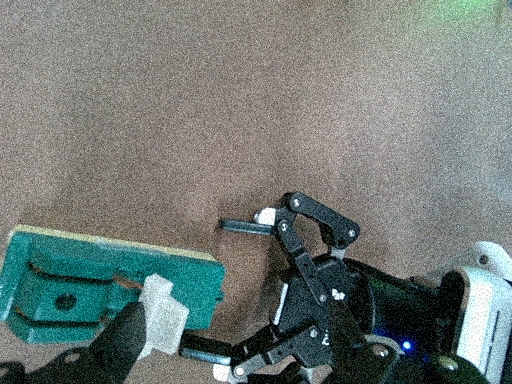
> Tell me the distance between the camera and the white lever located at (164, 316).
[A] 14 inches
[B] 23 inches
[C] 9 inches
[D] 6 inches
D
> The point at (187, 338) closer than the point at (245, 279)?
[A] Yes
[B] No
A
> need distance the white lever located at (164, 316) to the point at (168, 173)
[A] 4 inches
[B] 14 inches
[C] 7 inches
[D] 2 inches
A
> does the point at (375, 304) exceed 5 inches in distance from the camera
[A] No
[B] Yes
B
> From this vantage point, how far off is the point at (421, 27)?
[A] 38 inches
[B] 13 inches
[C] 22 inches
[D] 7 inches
B
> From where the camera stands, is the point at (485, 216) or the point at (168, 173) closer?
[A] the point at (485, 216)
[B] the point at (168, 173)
B
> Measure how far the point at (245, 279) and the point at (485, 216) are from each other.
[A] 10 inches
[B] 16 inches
B
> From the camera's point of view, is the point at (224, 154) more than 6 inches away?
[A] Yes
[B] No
A
